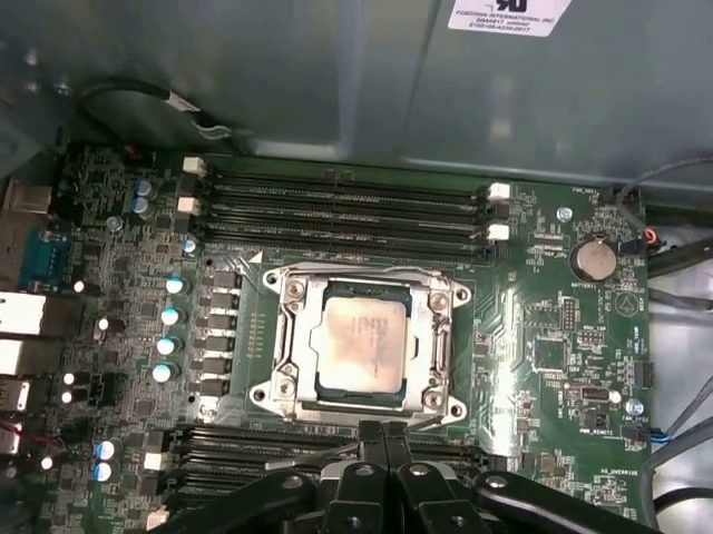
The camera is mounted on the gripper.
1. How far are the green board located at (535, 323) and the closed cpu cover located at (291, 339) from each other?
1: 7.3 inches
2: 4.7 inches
2
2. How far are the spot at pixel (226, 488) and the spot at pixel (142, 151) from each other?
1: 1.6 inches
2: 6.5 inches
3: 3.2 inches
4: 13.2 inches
2
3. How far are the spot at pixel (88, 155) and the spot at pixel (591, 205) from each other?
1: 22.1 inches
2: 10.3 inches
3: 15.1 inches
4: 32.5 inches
2
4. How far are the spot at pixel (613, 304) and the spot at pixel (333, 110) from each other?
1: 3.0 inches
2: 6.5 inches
2
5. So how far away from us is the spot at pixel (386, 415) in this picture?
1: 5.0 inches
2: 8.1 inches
2
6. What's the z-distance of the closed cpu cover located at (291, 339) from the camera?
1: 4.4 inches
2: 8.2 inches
2
